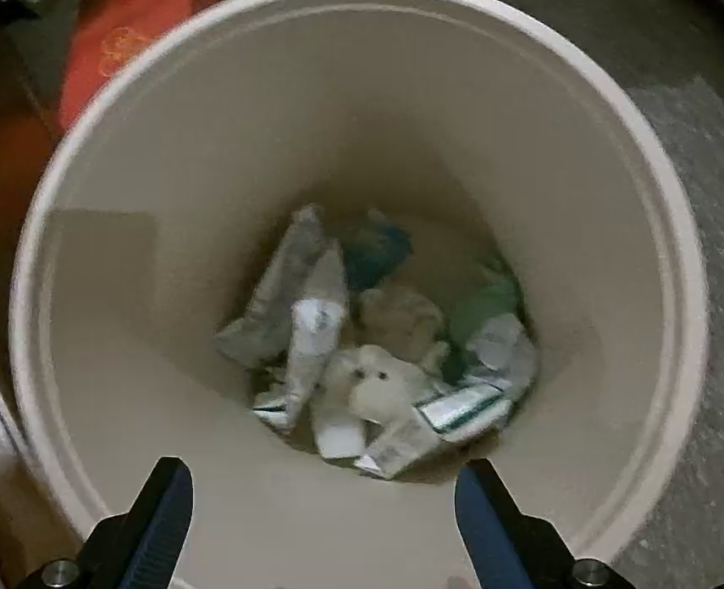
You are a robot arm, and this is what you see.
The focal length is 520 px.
What's the depth to the surface at <150, 570> in centimeters?
8.0
Tell me the distance between the camera and the surface at <174, 36>. Report lengths in centimeters.
19.3
Give the depth of the surface at <284, 556> relative to the camera. Report lengths in centimeters.
21.7
Tell me if the surface at <614, 391> is farther away than the surface at <644, 399>.
Yes.
Which of the surface at <545, 229> and the surface at <357, 217> is at the front, depth-wise?
surface at <545, 229>
What's the spatial distance between the surface at <284, 556> and the surface at <614, 391> in centimeters?
16.3
